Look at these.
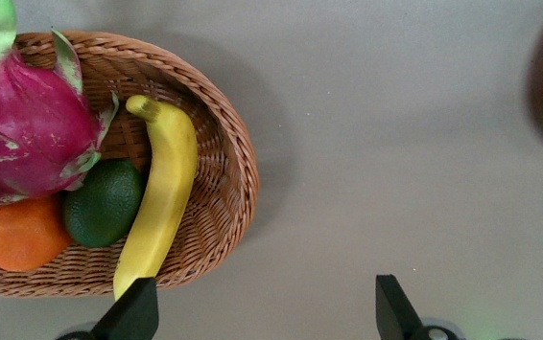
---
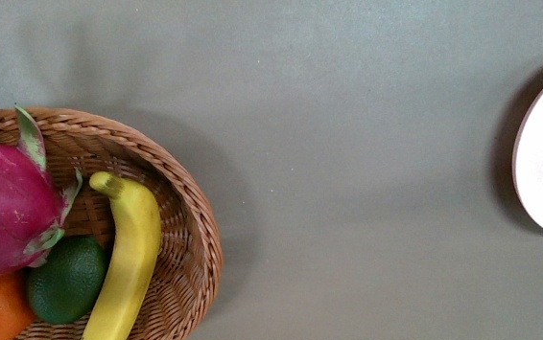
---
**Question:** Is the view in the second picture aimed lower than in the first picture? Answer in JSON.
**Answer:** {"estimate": "no"}

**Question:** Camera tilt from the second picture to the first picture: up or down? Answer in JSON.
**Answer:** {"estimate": "down"}

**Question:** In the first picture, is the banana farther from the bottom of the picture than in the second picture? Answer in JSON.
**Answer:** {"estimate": "yes"}

